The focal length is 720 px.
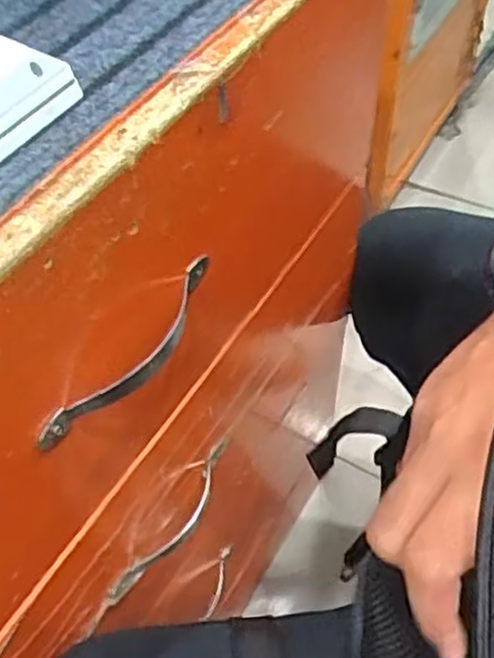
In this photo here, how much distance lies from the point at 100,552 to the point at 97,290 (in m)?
0.19

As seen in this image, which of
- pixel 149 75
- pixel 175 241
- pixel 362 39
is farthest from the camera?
pixel 362 39

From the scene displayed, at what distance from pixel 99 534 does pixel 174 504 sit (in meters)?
0.10

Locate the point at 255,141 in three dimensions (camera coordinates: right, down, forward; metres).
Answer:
(0.004, -0.103, 0.393)

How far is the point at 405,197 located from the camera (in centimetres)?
142.5

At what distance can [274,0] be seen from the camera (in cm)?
36.9

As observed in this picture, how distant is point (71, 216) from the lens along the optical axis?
27.6 cm

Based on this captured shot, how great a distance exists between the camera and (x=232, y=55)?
1.111ft

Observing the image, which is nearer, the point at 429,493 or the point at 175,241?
the point at 429,493

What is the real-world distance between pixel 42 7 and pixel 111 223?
0.14 meters

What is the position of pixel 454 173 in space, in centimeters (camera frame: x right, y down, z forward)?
(43.5, -32.7, 153.9)

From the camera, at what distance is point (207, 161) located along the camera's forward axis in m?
0.36

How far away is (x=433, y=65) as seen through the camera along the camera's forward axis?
4.139 ft

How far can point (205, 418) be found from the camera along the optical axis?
514 millimetres

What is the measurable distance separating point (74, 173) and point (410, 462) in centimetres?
17.8

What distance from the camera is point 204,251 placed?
0.40m

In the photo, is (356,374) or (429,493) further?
(356,374)

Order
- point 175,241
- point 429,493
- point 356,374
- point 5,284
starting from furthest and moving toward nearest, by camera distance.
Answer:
point 356,374
point 175,241
point 429,493
point 5,284

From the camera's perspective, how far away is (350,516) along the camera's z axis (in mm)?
983

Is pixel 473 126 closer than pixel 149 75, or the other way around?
pixel 149 75

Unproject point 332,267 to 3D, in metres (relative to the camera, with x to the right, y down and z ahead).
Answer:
(0.078, -0.057, 0.666)

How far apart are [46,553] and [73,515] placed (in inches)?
0.94

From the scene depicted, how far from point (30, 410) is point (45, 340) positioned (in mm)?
35
